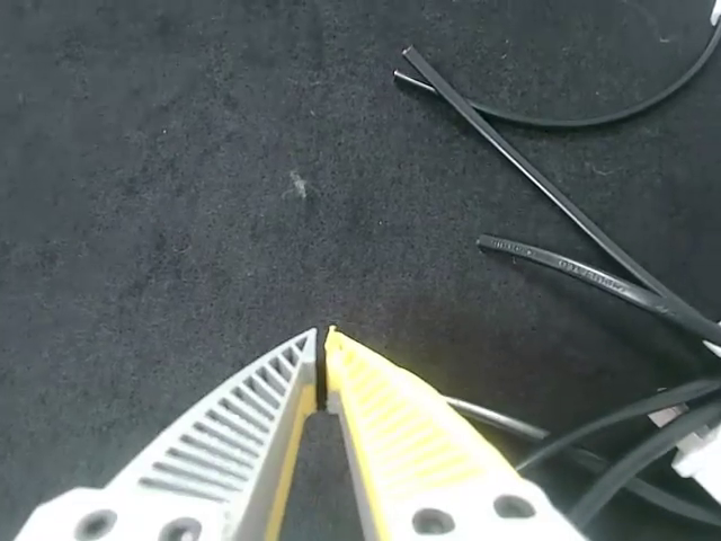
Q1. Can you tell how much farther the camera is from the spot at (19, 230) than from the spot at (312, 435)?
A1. 2.6 cm

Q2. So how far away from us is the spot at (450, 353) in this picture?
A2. 16.4 cm

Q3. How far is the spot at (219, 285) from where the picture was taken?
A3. 17.7 cm

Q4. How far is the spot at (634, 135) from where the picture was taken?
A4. 17.0 cm

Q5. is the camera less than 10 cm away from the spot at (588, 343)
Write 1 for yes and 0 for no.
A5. 0

